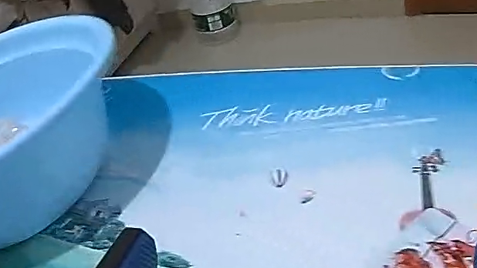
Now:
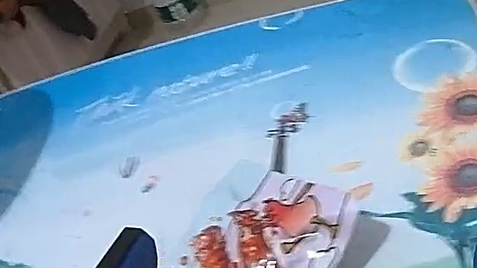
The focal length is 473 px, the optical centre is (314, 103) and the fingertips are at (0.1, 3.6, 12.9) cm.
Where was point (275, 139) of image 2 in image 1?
[420, 175]
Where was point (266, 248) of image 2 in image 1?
out of view
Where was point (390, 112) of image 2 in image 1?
out of view
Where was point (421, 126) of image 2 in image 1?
out of view
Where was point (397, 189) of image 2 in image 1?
out of view
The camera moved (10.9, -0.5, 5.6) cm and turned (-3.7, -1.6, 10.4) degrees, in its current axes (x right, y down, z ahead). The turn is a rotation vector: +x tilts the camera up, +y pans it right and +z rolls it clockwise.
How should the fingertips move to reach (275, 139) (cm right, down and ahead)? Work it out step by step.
Match in image 1: (420, 175)
Lens distortion: small
Corrected for the turn = (420, 175) rotated by (3.7, 1.6, -10.4) degrees = (442, 123)
Shift in x = 442 - 275 = 167 px
Pixels from centre = 442 - 314 = 128 px
Depth = (focal length · move right - pixels from centre · move ahead) / shift = (473 · 10.9 - 128 · 5.6) / 167 = (5155.7 - 716.8) / 167 = 4438.9 / 167 = 26.6 cm
Right of the camera = (x - centre x) · depth / focal length = (275 - 314) · 26.6 / 473 = -2.2 cm
Down from the camera = (y - centre y) · depth / focal length = (139 - 103) · 26.6 / 473 = 2.0 cm
Offset = (right, down, depth) - fingertips = (-2.2, 2.0, 26.6) - (0.1, 3.6, 12.9) = (-2.3, -1.6, 13.7) cm
Is that point where the fingertips would close? no
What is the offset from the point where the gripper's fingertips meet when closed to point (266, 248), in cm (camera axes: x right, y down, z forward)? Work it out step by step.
Match in image 1: out of view, so can't triangulate
Depth by eye ≈ 17.5 cm
Right of the camera ≈ -1.8 cm
Down from the camera ≈ 5.6 cm
Offset = (right, down, depth) - fingertips = (-1.8, 5.6, 17.5) - (0.1, 3.6, 12.9) = (-1.9, 2.0, 4.6) cm
Is that point where the fingertips would close? no
